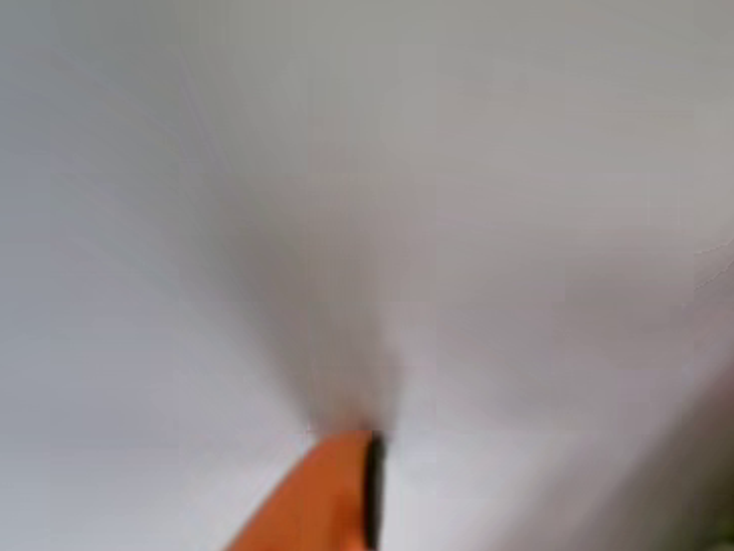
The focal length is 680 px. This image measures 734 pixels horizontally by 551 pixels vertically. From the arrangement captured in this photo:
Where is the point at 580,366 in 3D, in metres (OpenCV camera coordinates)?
(0.020, 0.008, 0.061)

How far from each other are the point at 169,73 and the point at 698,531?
0.066 m

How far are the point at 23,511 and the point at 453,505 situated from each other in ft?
0.144

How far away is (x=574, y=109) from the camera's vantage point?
0.051m

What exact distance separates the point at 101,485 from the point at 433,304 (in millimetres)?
39

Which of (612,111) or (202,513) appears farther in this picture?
(202,513)

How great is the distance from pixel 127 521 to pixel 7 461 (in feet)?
0.042

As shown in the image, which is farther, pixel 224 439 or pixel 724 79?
pixel 224 439

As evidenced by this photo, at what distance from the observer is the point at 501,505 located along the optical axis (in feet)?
0.228

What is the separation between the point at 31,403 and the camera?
69 millimetres

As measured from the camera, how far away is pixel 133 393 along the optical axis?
0.220ft

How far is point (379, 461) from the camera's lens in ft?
0.220

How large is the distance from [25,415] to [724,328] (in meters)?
0.065

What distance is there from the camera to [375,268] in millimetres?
59

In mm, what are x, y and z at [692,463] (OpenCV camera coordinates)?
(32, 19, 65)

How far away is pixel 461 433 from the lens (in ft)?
0.216

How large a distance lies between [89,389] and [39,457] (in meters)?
0.011

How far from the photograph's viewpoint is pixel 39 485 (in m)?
0.074

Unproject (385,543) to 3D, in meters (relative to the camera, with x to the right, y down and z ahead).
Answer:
(0.002, 0.029, 0.073)

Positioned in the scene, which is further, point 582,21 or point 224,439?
point 224,439

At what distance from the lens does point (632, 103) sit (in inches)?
1.98
